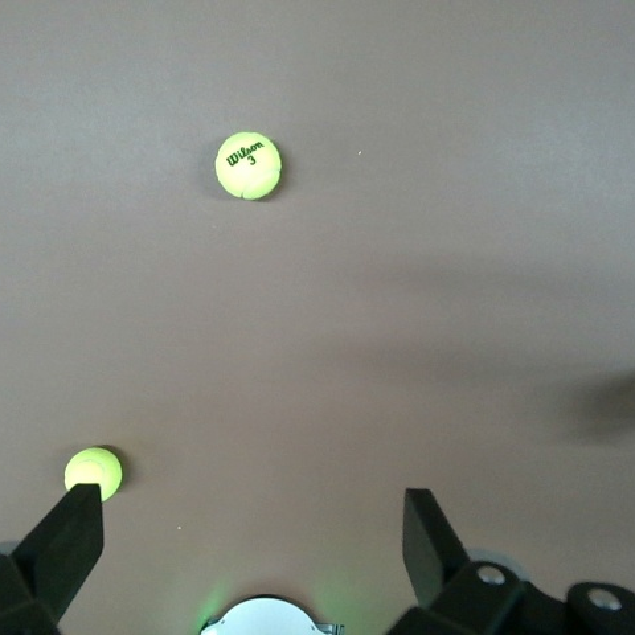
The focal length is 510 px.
| the ball at pixel (248, 164) breadth (millimetres) | 67 |
